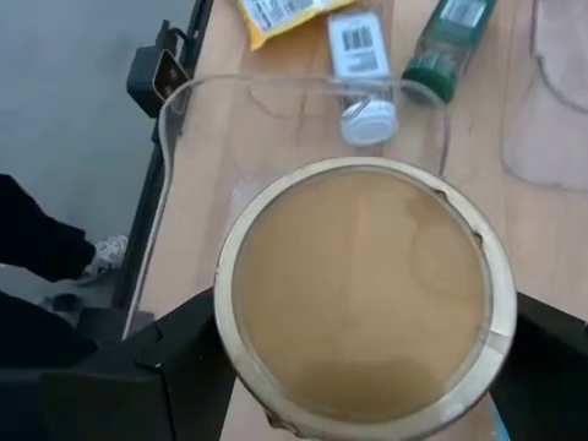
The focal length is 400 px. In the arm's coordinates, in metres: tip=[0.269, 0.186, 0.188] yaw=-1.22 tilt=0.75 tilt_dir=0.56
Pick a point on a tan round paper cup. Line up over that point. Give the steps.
Tan round paper cup: at (366, 288)
Spot straight below the gripper: (352, 289)
Offset right in the image ≈ 0.006 m
Offset up in the image ≈ -0.007 m
Image right, in the arm's axes = (cos(yaw), sin(yaw)) = (cos(-1.22), sin(-1.22)) = (0.344, -0.939)
Image up, in the arm's axes = (-sin(yaw), cos(yaw)) = (0.939, 0.344)
Move = offset right × image right + offset up × image up = 0.006 × (0.344, -0.939) + (-0.007) × (0.939, 0.344) = (-0.005, -0.008) m
Goal = tip + move = (0.269, 0.186) + (-0.005, -0.008) = (0.264, 0.178) m
Length of the move = √((-0.005)² + (-0.008)²) = 0.009 m
Lined up already (within 0.02 m)? 0.009 < 0.02, so yes
